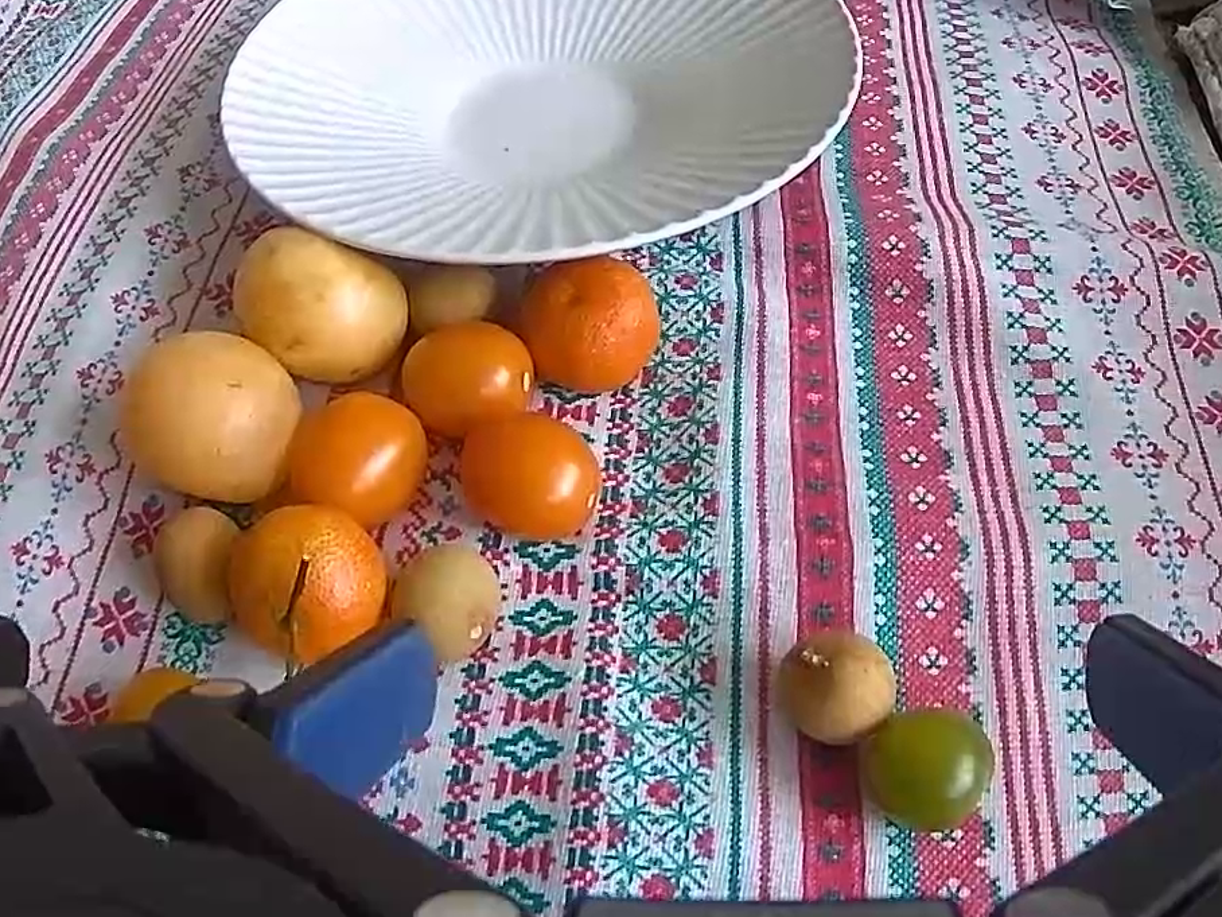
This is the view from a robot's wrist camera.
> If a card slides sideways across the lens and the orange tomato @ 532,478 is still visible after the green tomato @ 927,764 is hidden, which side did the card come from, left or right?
Right.
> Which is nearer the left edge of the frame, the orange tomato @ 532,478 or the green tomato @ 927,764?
The orange tomato.
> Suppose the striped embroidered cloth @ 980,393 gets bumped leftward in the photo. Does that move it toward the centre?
Yes.
